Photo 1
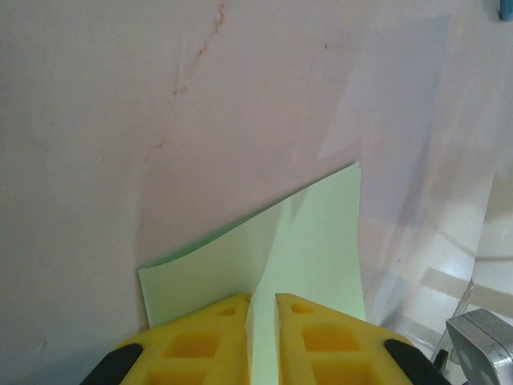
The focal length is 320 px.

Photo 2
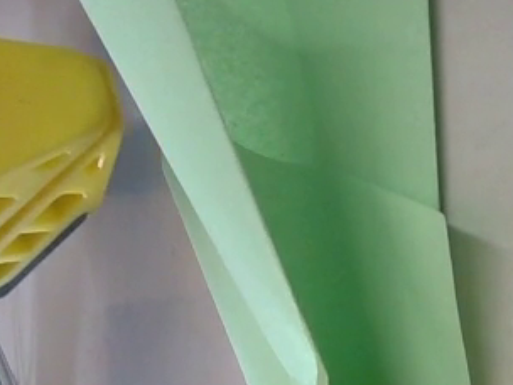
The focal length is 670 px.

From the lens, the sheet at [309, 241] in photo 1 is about 0.12 m away.
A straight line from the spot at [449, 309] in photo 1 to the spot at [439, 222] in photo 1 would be 0.24 m long.
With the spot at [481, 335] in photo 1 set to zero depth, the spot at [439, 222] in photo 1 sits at 0.11 m.
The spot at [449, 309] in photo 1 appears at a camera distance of 0.43 m.
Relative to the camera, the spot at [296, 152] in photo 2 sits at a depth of 0.10 m.
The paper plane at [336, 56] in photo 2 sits 0.09 m from the camera.
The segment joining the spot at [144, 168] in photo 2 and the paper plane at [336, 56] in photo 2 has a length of 0.10 m.
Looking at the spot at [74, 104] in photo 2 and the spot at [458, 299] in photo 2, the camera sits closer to the spot at [458, 299] in photo 2.
